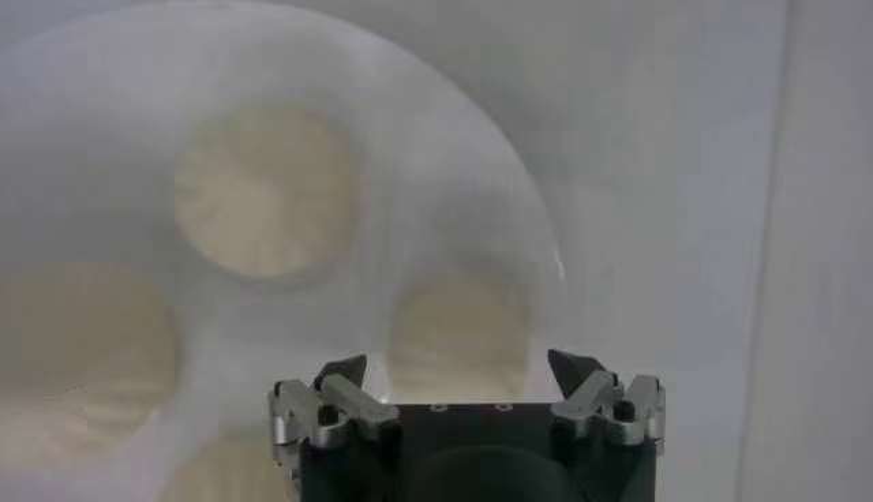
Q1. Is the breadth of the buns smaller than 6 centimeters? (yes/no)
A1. No.

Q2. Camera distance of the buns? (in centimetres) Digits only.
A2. 21.8

